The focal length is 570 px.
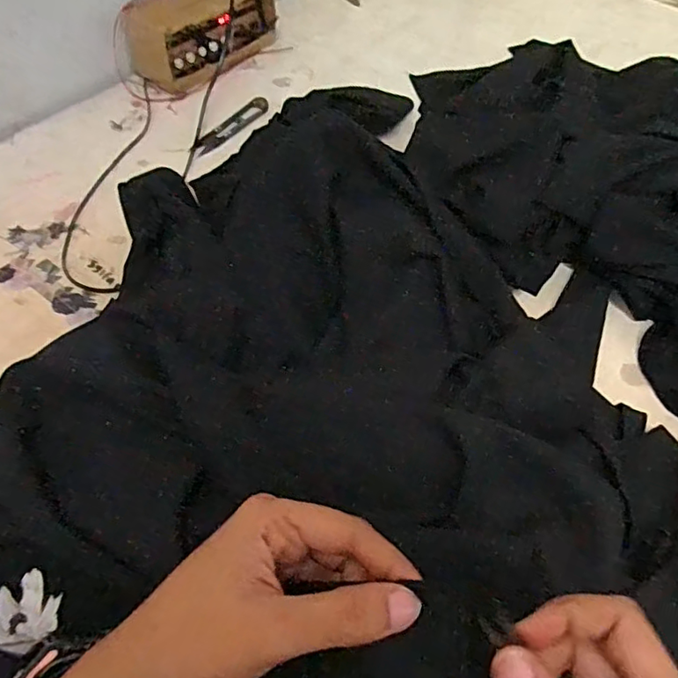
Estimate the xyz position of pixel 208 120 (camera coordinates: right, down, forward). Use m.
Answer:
(-0.147, -0.249, 0.649)

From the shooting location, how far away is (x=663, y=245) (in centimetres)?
48.5

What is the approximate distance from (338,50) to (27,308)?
498 mm

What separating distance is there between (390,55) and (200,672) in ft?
2.384

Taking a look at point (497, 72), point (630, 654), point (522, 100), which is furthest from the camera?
point (497, 72)

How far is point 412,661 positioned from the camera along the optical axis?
0.398 m

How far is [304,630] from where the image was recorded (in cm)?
22.3

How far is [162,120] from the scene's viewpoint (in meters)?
0.647

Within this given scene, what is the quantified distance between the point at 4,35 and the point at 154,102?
0.150 m

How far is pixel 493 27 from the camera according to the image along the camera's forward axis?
0.786 meters

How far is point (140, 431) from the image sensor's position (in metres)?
0.360

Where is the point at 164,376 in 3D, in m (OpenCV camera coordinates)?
(-0.114, 0.024, 0.379)

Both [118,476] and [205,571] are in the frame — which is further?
[118,476]

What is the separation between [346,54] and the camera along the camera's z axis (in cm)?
73.3

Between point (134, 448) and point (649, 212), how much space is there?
1.506ft

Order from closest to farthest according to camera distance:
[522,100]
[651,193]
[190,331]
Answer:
[190,331] < [651,193] < [522,100]

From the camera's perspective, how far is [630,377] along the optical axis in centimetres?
46.7

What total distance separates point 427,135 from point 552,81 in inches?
6.95

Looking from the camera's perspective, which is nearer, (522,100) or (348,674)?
(348,674)

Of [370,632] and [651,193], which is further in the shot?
[651,193]

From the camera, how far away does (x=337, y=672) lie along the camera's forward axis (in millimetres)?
399

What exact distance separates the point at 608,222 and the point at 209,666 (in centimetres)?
45.8

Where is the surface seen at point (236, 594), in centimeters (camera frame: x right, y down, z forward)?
(-4.0, 10.0, 23.0)
